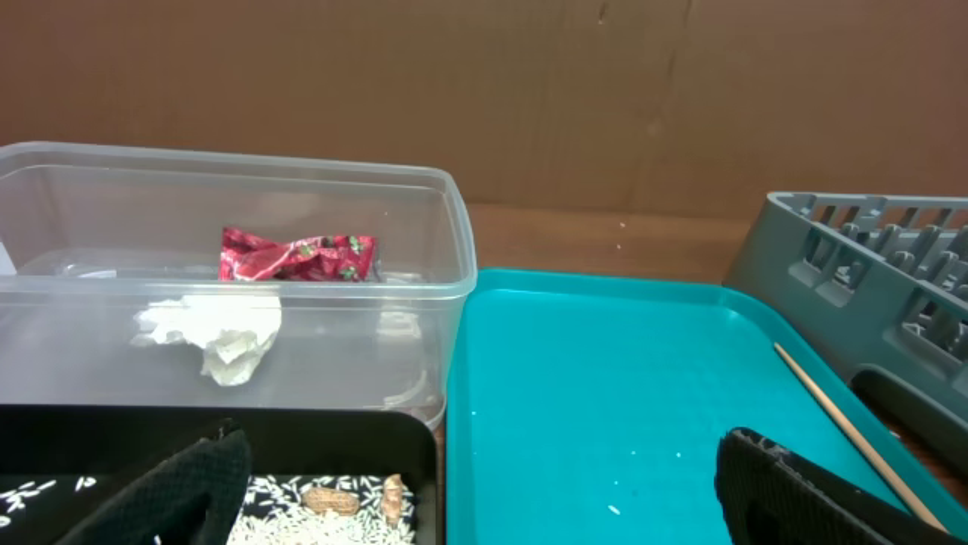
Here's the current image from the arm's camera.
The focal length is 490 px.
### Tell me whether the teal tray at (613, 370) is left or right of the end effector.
Right.

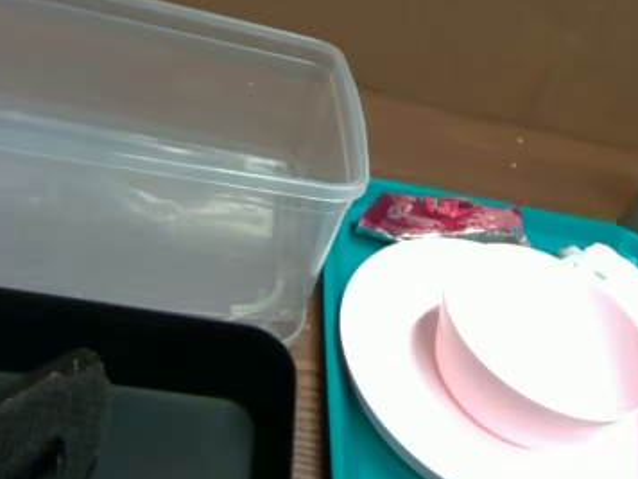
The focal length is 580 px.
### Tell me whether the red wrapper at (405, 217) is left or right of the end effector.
Right.

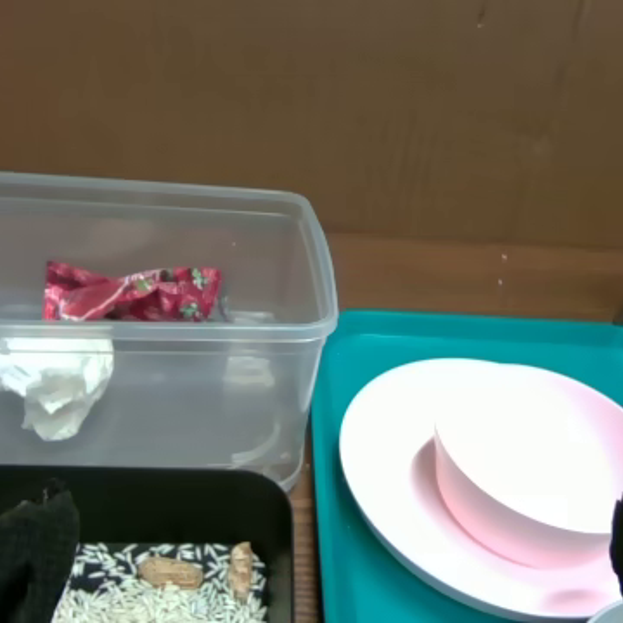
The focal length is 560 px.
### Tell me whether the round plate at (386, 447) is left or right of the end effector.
Right.

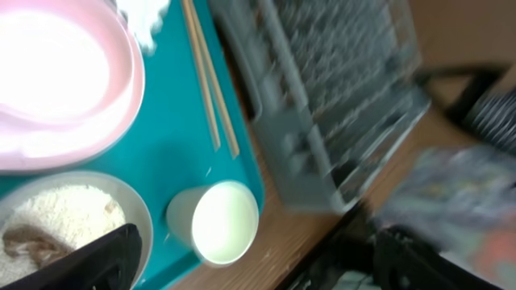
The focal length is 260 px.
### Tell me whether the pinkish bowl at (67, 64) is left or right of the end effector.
Left.

